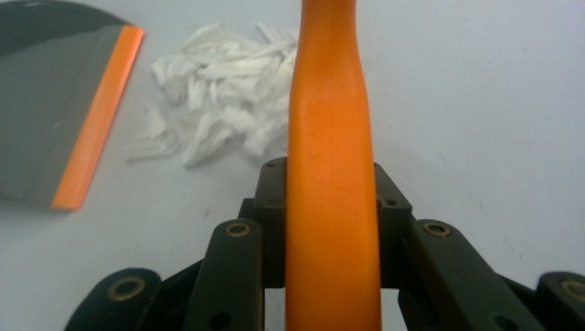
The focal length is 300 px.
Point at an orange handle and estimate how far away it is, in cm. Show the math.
Pixel: (331, 221)
Opposite edges: (287, 165), (373, 165)
Apparent size = 373 - 287 = 86 px
Physical size ≈ 2.3 cm
Depth = focal length × physical size / apparent size = 300 × 2.3 / 86 = 8.0 cm
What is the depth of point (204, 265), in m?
0.060
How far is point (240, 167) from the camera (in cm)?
21.2
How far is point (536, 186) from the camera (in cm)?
19.0
